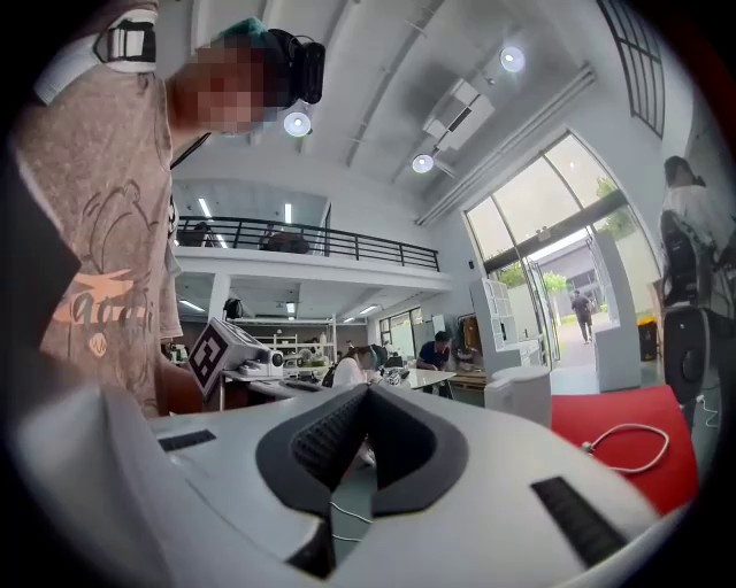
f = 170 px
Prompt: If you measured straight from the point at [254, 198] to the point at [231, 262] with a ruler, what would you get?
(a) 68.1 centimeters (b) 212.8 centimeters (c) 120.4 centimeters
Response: b

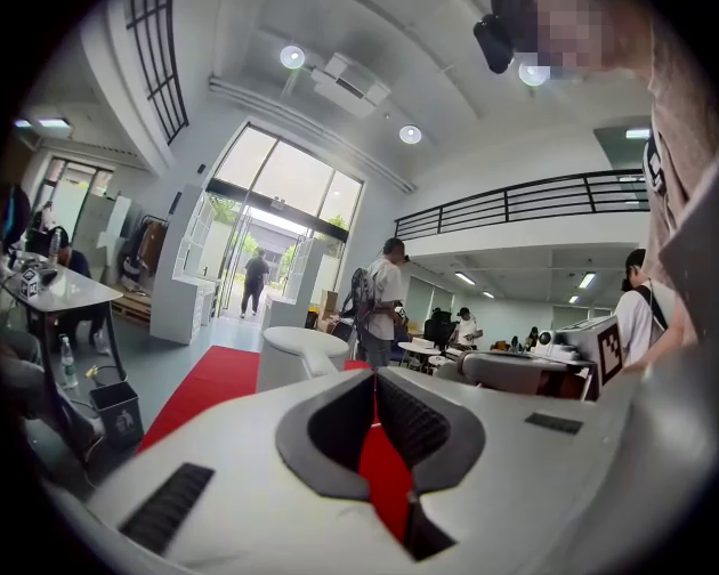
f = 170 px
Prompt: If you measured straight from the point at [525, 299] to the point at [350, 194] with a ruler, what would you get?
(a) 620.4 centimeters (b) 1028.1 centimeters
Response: a

